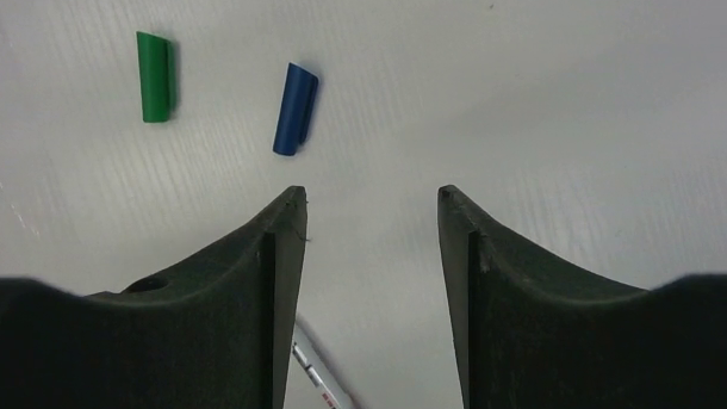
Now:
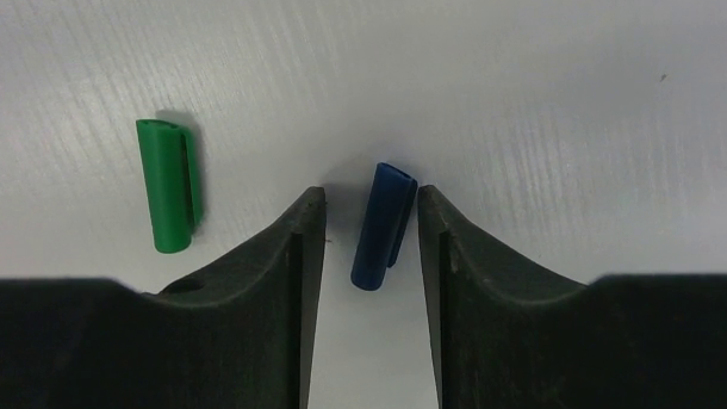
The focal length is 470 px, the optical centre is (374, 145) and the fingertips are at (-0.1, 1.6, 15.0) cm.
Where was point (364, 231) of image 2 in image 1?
[281, 112]
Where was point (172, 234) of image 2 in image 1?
[155, 112]
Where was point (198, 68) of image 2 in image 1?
[180, 3]
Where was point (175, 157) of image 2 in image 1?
[160, 61]
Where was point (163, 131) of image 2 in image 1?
[153, 41]
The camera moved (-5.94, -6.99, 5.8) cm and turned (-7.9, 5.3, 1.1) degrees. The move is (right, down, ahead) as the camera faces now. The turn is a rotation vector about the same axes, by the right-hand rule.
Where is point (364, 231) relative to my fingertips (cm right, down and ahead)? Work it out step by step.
In image 1: (281, 112)
Lens distortion: small
Without the rotation = (281, 112) rotated by (7.9, -5.3, -1.1) degrees = (231, 47)
Disparity in y = 47 - 231 = -184 px
Pixels from centre = 47 - 145 = -98 px
Depth = (focal length × move down - pixels from centre × move ahead) / disparity = (470 × (-6.99) - (-98) × 5.8) / (-184) = (-3285.3 - (-568.4)) / (-184) = -2716.9 / (-184) = 14.8 cm
Right of the camera = (x - centre x) × depth / focal length = (364 - 374) × 14.8 / 470 = -0.3 cm
Down from the camera = (y - centre y) × depth / focal length = (231 - 145) × 14.8 / 470 = 2.7 cm
Offset = (right, down, depth) - fingertips = (-0.3, 2.7, 14.8) - (-0.1, 1.6, 15.0) = (-0.2, 1.1, -0.2) cm
Is that point where the fingertips would close? yes
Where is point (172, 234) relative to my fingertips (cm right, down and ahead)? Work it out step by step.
In image 1: (155, 112)
Lens distortion: small
Without the rotation = (155, 112) rotated by (7.9, -5.3, -1.1) degrees = (93, 47)
Disparity in y = 47 - 234 = -187 px
Pixels from centre = 47 - 145 = -98 px
Depth = (focal length × move down - pixels from centre × move ahead) / disparity = (470 × (-6.99) - (-98) × 5.8) / (-187) = (-3285.3 - (-568.4)) / (-187) = -2716.9 / (-187) = 14.5 cm
Right of the camera = (x - centre x) × depth / focal length = (172 - 374) × 14.5 / 470 = -6.2 cm
Down from the camera = (y - centre y) × depth / focal length = (234 - 145) × 14.5 / 470 = 2.7 cm
Offset = (right, down, depth) - fingertips = (-6.2, 2.7, 14.5) - (-0.1, 1.6, 15.0) = (-6.1, 1.1, -0.5) cm
Is that point where the fingertips would close? no
